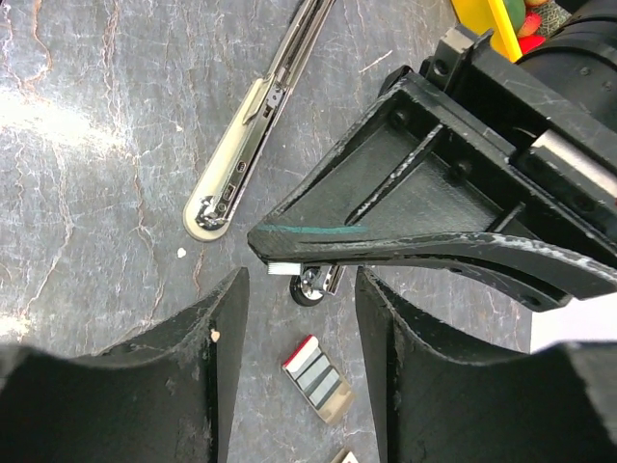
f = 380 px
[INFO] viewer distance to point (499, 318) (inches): 21.0
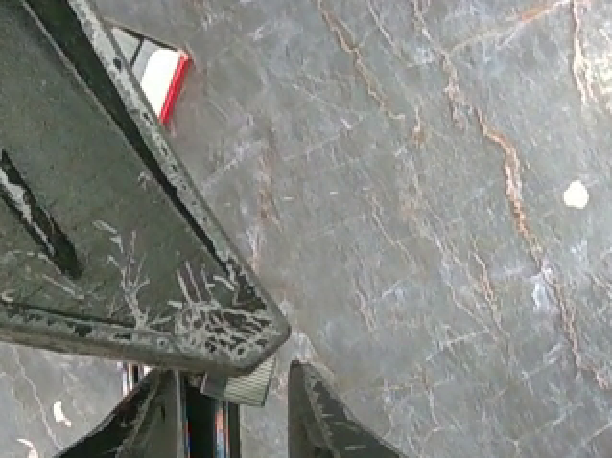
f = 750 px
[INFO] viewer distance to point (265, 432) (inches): 10.1
